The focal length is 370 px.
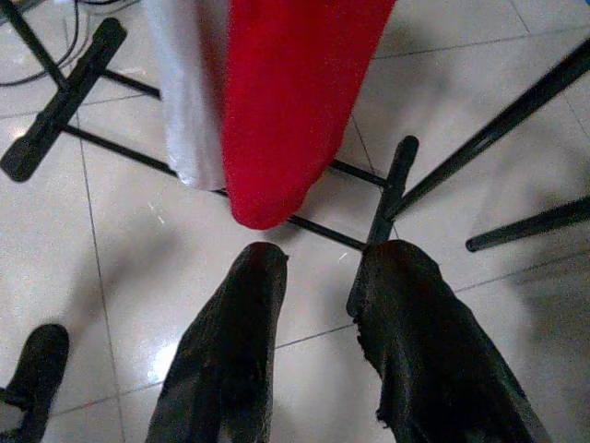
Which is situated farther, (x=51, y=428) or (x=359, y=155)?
(x=359, y=155)

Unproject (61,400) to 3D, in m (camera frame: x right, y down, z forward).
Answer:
(-0.396, 0.308, 0.628)

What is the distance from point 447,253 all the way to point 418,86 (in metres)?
0.405

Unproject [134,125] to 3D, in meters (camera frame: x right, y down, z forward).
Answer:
(-0.338, -0.196, 0.779)

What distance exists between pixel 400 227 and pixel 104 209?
0.596 metres

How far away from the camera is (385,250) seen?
0.089 metres

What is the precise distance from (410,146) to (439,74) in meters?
0.238

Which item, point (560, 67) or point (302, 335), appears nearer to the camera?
point (560, 67)

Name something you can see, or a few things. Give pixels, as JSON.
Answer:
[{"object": "red shirt", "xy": [287, 101]}]

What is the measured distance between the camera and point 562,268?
0.794 metres

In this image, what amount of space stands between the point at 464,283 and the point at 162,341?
59.4 cm

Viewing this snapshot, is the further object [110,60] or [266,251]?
[110,60]

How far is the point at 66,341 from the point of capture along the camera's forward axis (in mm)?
653

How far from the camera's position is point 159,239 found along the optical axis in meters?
0.717

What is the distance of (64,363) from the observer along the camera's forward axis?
644 millimetres

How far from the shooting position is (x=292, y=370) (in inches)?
26.49

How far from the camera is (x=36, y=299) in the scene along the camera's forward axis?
670mm

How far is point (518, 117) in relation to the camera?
386mm
